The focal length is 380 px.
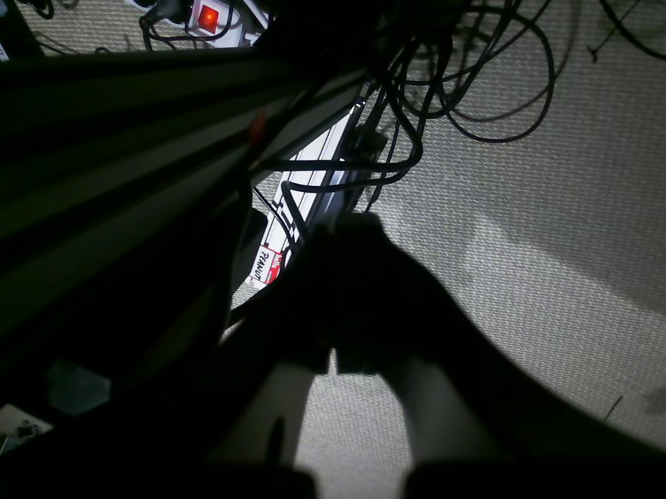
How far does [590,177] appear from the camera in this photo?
49.3 centimetres

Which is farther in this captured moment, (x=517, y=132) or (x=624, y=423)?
(x=624, y=423)

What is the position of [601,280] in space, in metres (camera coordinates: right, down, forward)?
(0.411, 0.047, 0.558)

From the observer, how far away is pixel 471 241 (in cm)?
58.0

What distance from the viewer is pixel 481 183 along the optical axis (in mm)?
534

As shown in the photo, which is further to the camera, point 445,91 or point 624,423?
point 624,423

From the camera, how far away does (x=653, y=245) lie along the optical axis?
513mm

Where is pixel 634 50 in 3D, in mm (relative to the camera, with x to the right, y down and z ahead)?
(350, -232, 418)

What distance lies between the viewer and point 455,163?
53.0cm

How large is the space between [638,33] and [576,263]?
1.000 ft

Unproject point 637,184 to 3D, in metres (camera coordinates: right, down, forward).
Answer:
(0.405, -0.086, 0.482)

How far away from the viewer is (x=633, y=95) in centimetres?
43.9

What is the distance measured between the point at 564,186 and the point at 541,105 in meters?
0.117

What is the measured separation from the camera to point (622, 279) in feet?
1.802

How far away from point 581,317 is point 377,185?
15.67 inches

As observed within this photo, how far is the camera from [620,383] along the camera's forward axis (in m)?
0.646

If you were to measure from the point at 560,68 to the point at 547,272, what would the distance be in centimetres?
29.4

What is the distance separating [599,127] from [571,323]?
0.319 meters

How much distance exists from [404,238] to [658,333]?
43.5 centimetres

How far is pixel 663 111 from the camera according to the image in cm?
43.8

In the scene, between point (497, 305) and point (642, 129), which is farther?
point (497, 305)
